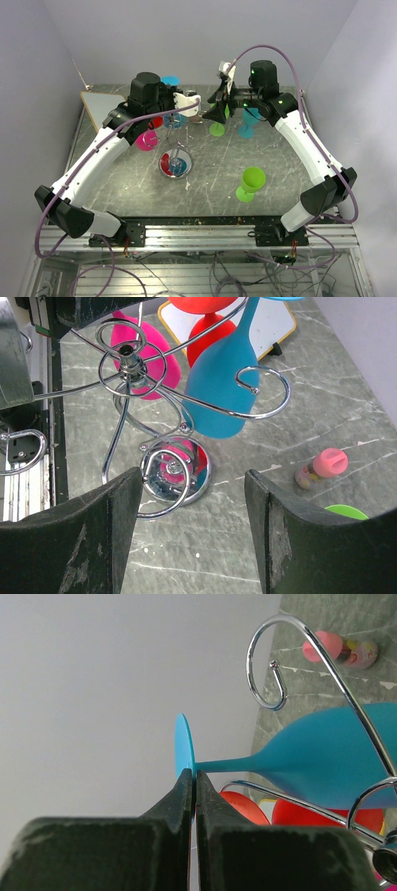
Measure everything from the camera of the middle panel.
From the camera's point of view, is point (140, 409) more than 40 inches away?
Nope.
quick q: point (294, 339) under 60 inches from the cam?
Yep.
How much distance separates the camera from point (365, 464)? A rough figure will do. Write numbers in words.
Nineteen inches.
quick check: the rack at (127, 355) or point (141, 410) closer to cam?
The rack at (127, 355).
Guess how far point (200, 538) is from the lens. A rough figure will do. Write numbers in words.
Eighteen inches.
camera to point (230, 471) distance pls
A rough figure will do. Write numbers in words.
Nineteen inches.
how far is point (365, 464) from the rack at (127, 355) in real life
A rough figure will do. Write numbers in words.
Twenty inches.
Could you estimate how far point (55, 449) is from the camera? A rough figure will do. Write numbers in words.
Twenty-one inches.
